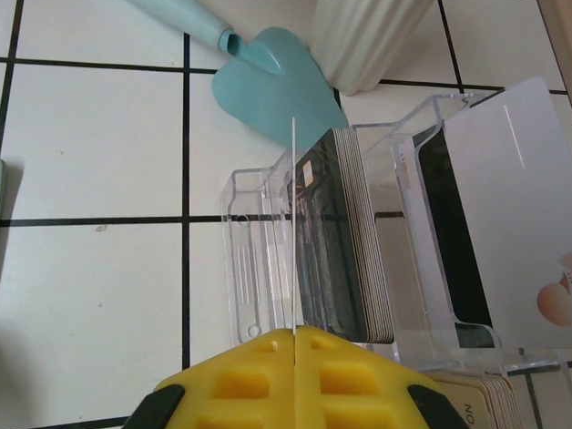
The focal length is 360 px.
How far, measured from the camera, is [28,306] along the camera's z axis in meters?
0.176

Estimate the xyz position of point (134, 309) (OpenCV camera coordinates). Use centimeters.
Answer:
(-7.8, 4.9, 18.5)

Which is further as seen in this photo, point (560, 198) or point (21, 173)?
point (21, 173)

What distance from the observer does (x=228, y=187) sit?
213 mm

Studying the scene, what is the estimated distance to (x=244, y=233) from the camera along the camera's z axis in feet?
0.677

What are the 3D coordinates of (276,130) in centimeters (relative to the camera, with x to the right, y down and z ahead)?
(-0.6, -4.9, 21.2)

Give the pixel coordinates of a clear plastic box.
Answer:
(255,258)

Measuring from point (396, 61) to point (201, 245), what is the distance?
0.195 m

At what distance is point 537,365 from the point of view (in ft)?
0.713

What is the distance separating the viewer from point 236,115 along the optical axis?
0.678ft

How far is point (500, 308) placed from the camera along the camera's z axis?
0.120 metres

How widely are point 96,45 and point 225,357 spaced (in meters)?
0.228

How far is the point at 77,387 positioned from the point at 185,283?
6.9 centimetres

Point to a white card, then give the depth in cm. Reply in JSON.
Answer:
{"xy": [515, 213], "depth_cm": 11.9}

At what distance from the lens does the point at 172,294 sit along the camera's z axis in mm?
190

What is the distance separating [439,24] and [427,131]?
19.3 cm

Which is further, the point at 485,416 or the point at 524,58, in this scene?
the point at 524,58

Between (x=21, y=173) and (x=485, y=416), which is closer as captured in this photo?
(x=485, y=416)

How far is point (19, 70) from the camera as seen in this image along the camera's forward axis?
0.689ft
